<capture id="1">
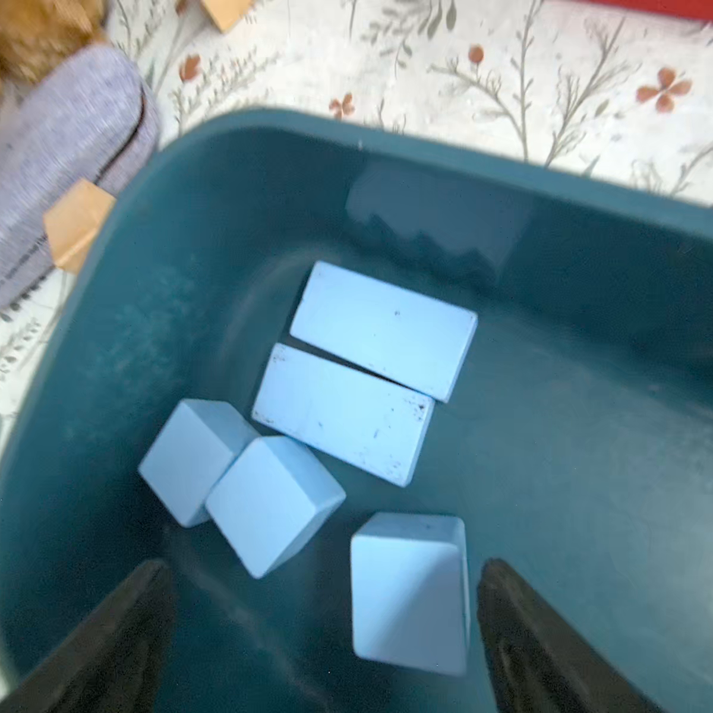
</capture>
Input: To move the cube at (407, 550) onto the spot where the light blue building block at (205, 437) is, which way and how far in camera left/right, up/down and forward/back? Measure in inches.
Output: 2.3 to the left, 0.8 up and 1.2 forward
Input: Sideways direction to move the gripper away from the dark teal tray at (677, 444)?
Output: left
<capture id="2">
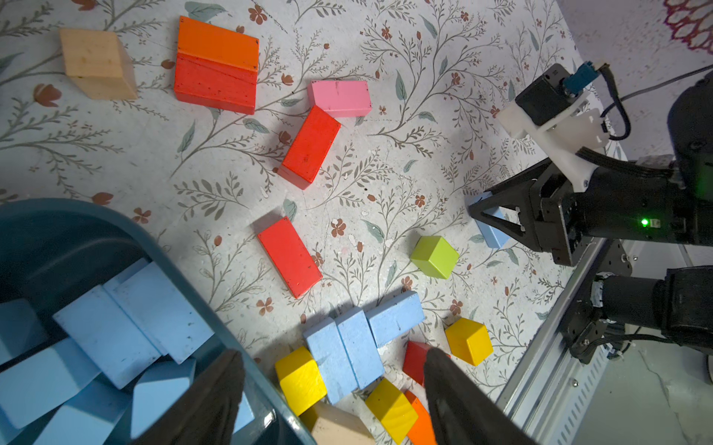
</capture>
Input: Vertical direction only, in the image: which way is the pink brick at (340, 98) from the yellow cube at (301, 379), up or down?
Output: up
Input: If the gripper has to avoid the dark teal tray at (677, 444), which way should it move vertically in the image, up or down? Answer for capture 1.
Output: down
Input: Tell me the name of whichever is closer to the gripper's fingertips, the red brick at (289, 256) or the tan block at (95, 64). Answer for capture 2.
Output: red brick
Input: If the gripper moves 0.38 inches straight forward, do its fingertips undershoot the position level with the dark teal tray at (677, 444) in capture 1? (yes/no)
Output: Yes
